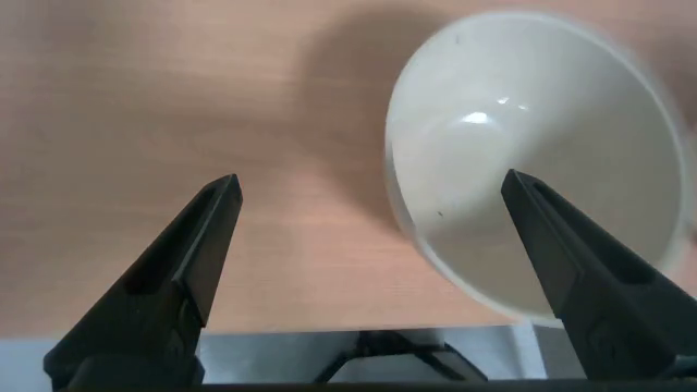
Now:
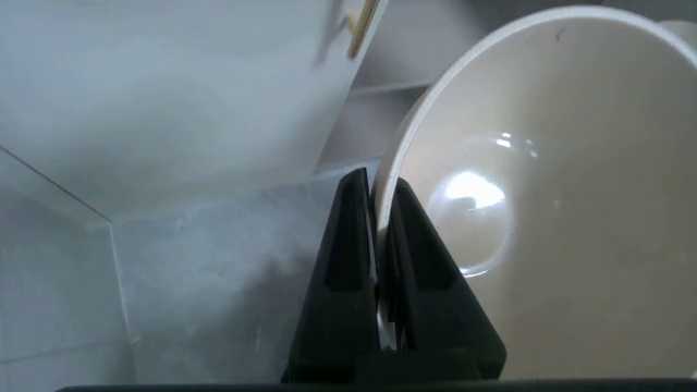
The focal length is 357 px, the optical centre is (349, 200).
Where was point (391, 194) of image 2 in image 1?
moved
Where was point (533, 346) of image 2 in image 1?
out of view
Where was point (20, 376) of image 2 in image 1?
out of view
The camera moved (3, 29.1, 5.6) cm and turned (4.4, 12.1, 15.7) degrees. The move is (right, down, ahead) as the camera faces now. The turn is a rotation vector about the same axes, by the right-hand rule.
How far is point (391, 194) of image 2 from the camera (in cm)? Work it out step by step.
Match in image 1: it moved, so can't triangulate
Depth by eye ≈ 9.7 cm
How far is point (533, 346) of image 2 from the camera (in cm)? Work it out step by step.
Match in image 1: out of view, so can't triangulate
Depth by eye ≈ 15.3 cm
